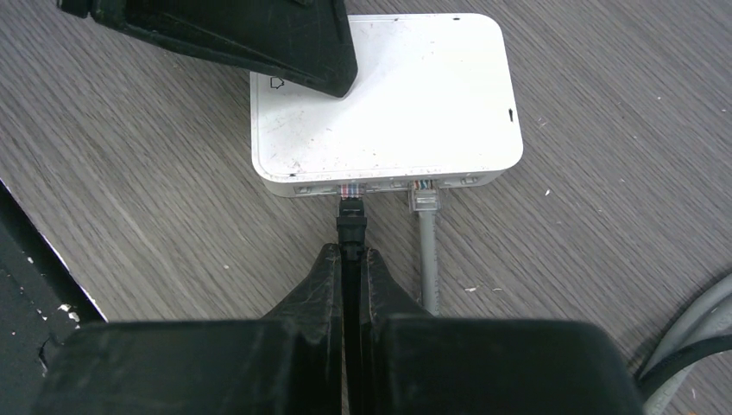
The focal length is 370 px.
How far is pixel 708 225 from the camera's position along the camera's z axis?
16.7 centimetres

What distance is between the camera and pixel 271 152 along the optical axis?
13.4 centimetres

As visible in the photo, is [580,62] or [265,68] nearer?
[265,68]

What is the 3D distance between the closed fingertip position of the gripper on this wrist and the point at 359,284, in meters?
0.048

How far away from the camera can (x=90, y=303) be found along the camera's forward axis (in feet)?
0.467

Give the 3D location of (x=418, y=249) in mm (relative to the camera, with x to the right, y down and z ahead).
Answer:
(24, 15, 155)

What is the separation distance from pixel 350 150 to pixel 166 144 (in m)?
0.081

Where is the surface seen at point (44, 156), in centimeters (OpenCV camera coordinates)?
(-13.0, -2.3, 15.2)

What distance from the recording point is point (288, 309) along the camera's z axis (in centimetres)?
8.4

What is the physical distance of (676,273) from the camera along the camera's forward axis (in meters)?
0.161

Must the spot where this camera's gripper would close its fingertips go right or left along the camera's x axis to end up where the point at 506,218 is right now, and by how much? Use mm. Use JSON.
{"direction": "right", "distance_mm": 65}

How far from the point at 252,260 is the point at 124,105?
8.7cm

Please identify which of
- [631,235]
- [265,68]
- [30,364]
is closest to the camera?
[265,68]

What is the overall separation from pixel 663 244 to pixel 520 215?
0.066 meters

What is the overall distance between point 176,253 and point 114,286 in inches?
1.02

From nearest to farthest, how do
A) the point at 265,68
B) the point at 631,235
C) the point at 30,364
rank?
the point at 265,68 → the point at 30,364 → the point at 631,235

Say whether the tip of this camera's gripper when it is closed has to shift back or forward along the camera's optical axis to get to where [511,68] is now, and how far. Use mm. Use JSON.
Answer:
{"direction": "forward", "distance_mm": 27}

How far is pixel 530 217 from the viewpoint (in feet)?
0.531

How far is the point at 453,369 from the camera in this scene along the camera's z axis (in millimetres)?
32

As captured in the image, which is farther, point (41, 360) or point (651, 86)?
point (651, 86)

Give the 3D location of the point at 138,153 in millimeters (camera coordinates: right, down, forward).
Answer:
(-93, -25, 155)

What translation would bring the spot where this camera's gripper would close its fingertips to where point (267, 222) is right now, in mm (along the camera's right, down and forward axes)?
(-36, -14, 4)

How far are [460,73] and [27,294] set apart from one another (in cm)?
18.6

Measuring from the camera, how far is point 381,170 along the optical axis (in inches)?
5.33

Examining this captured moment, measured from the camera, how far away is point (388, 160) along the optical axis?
0.447 feet

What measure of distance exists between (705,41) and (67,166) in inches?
11.99
